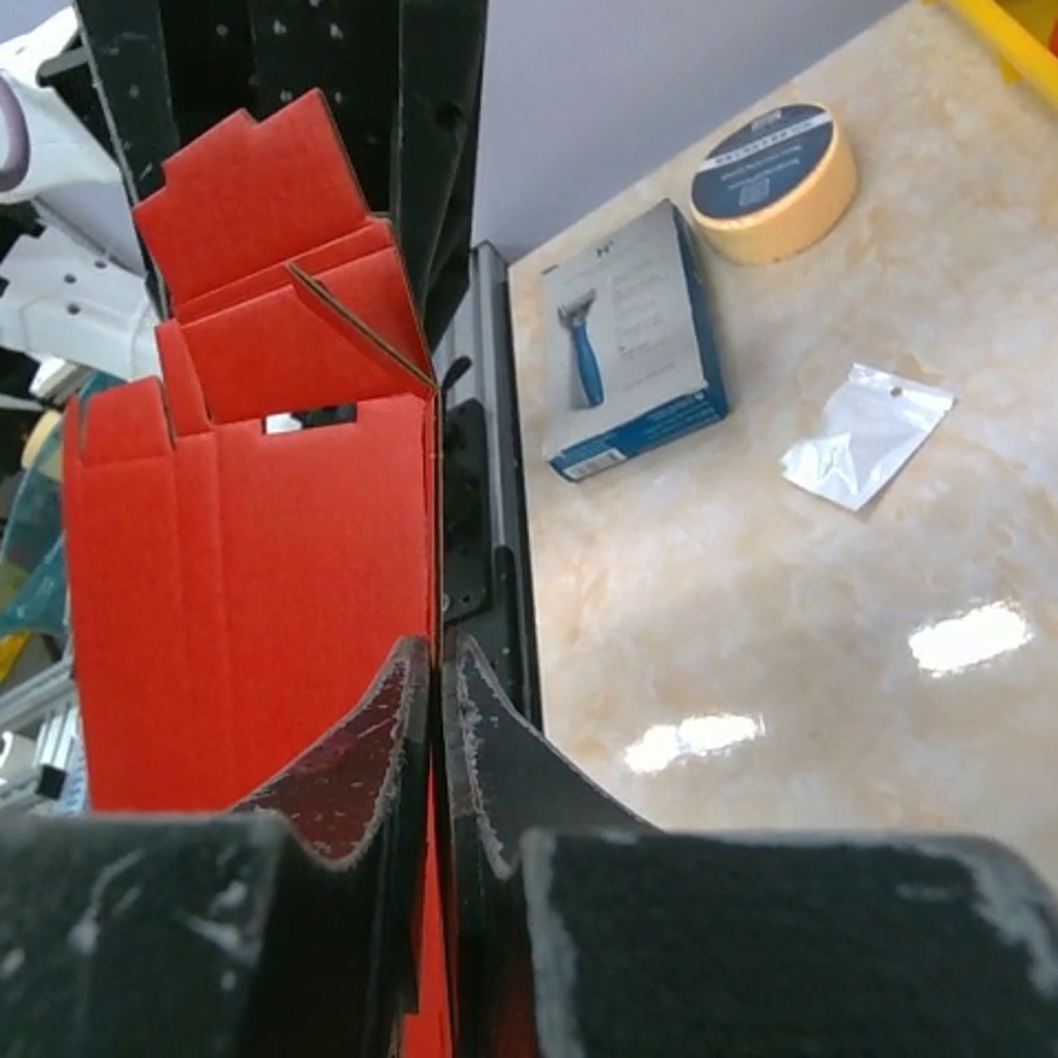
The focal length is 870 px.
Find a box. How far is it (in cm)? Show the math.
Location: (631, 342)
Edges: (546, 356), (710, 322)
Span in the image = √((710 - 546)² + (356 - 322)²) = 167 px
Actual span ≈ 11.5 cm
Distance = focal length × actual span / span in the image = 870 × 11.5 / 167 = 59.9 cm
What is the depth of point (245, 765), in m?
0.182
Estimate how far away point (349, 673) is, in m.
0.168
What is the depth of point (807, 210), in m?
0.530
